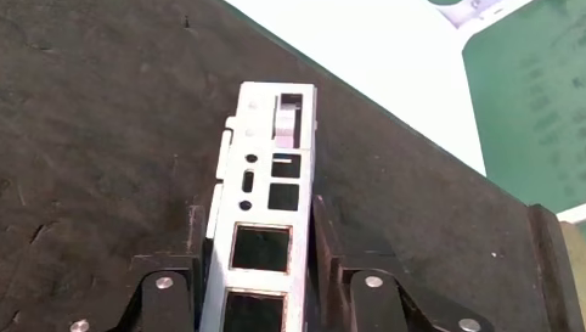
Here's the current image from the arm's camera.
1. Estimate the distance between the camera and the point at [462, 251].
It's roughly 11 in from the lens.
2. Estimate the distance between the camera and the point at [226, 248].
It's roughly 6 in from the lens.
3. Estimate the distance between the camera and the point at [40, 322].
It's roughly 5 in from the lens.
4. Estimate the distance between the camera and the point at [388, 219].
It's roughly 10 in from the lens.
